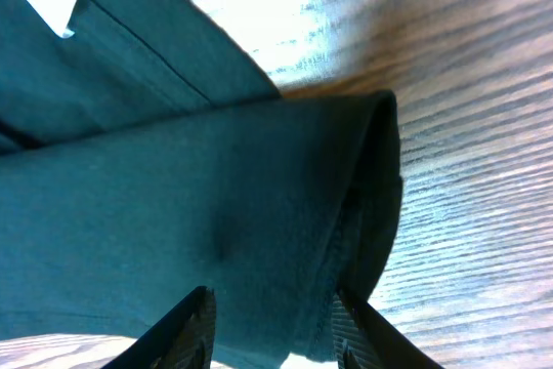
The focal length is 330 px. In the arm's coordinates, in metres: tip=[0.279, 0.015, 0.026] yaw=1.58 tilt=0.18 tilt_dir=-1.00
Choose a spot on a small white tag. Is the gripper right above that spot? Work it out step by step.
Small white tag: at (53, 15)
Where the gripper would land: (283, 247)
Error right in the image ~ -0.070 m
Error up in the image ~ 0.072 m
Image right, in the arm's axes = (cos(yaw), sin(yaw)) = (cos(1.58), sin(1.58)) = (-0.009, 1.000)
Image up, in the arm's axes = (-sin(yaw), cos(yaw)) = (-1.000, -0.009)
Move = error right * image right + error up * image up = -0.070 * (-0.009, 1.000) + 0.072 * (-1.000, -0.009) = (-0.071, -0.071) m
New position = tip + move = (0.279, 0.015) + (-0.071, -0.071) = (0.208, -0.056) m
Length of the move = sqrt((-0.071)**2 + (-0.071)**2) = 0.100 m
Lined up (within 0.02 m)? 0.100 >= 0.02, so no
